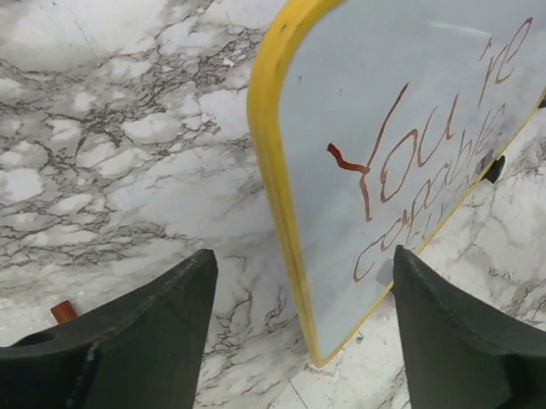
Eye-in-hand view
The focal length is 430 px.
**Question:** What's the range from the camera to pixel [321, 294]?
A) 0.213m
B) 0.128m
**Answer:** A)

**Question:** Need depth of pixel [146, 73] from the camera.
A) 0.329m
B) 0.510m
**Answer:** A)

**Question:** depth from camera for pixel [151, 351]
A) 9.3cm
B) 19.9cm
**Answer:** A)

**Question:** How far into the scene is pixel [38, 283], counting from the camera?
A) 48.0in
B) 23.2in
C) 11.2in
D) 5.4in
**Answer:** C)

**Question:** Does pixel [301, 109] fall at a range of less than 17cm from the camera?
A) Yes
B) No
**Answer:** A)

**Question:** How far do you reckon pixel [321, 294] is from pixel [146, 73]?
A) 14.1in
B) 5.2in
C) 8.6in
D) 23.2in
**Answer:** C)

